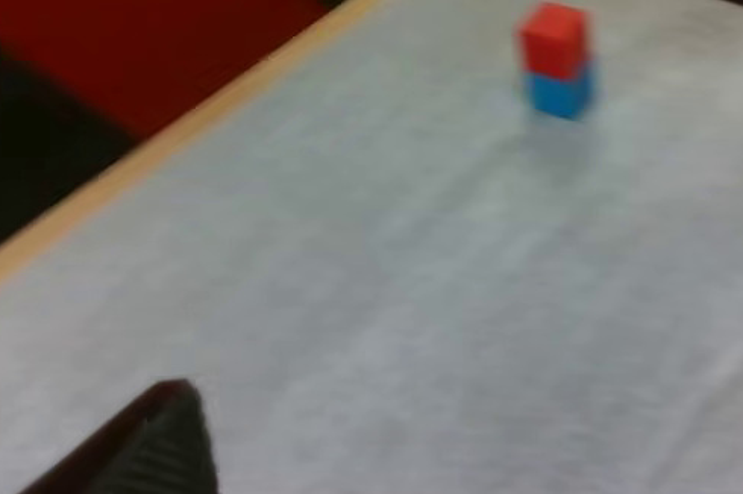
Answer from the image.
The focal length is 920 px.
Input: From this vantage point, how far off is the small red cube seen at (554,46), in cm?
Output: 66.6cm.
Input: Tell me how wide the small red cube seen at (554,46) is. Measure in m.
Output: 0.049m.
